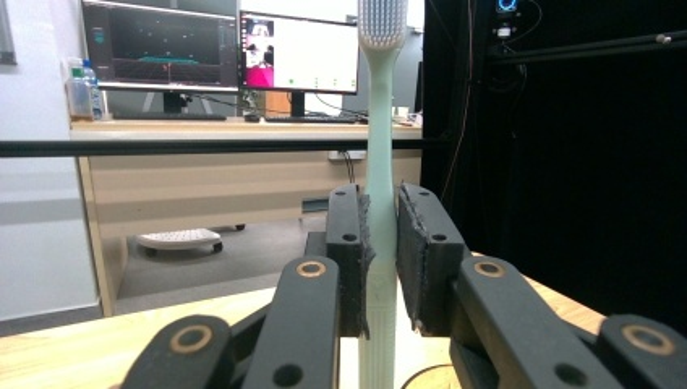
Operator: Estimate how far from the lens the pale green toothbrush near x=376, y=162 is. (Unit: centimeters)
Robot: 10.4 cm
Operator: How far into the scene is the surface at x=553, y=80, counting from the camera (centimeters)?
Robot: 121.7 cm
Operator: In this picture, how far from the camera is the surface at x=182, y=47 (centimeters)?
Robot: 161.6 cm
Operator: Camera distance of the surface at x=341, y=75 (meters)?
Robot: 1.847 m
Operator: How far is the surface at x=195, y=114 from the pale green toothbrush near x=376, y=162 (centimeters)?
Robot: 179.7 cm
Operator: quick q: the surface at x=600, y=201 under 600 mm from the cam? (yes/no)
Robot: no
